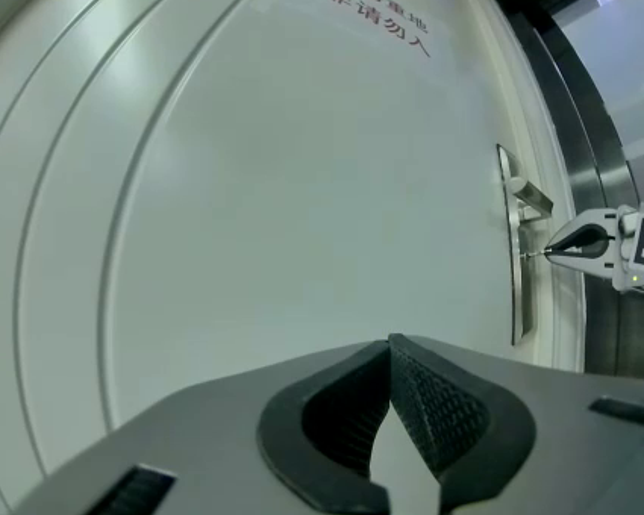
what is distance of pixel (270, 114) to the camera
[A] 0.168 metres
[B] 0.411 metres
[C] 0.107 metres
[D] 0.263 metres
[A]
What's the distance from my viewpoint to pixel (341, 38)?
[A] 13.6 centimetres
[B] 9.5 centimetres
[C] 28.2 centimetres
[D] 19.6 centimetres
[D]
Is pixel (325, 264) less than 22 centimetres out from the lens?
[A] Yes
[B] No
[A]
